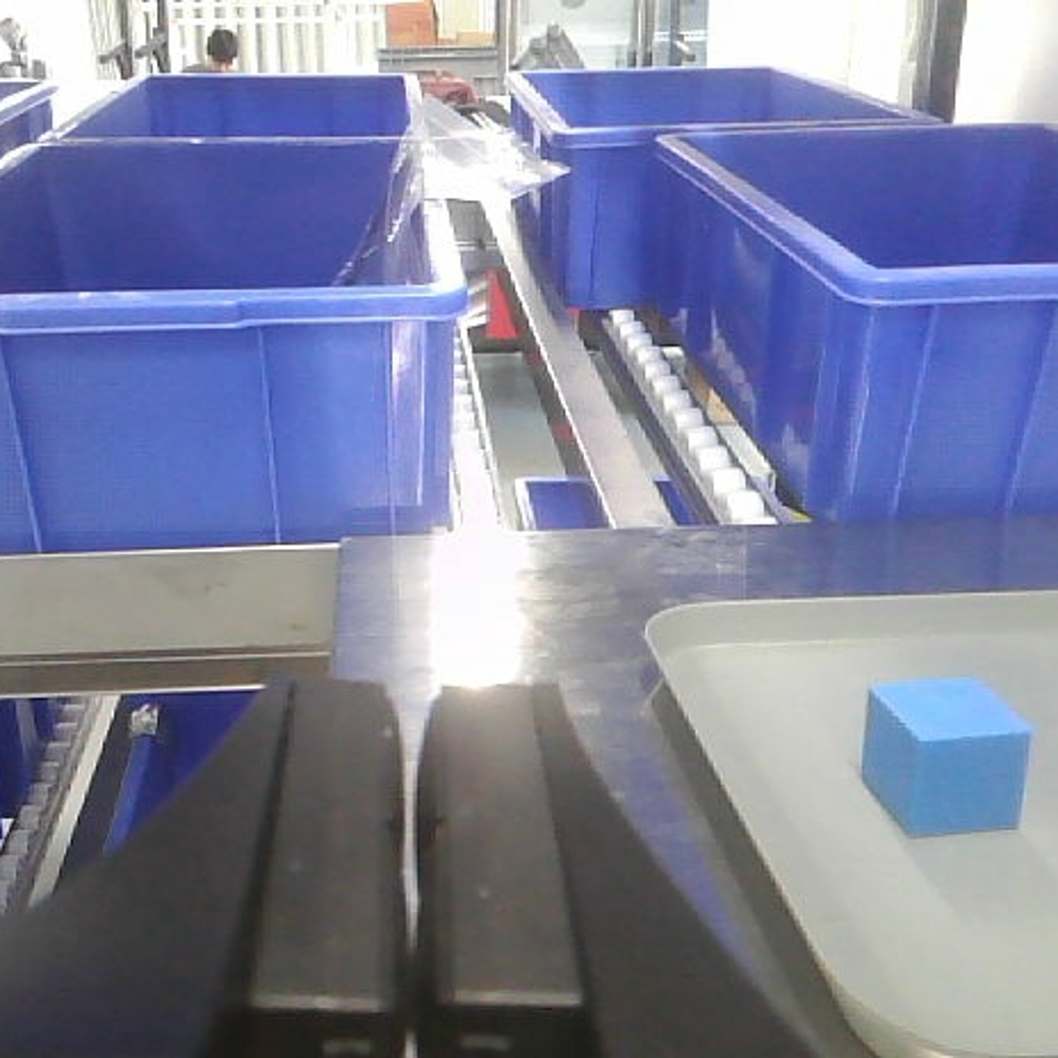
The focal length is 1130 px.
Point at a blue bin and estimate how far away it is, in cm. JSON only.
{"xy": [115, 347], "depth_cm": 58.0}
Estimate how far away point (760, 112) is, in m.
1.385
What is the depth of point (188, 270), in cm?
101.3
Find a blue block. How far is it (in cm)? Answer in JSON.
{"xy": [945, 746], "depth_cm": 34.1}
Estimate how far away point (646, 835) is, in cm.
37.0
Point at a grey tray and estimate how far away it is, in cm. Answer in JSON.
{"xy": [977, 956], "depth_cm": 30.5}
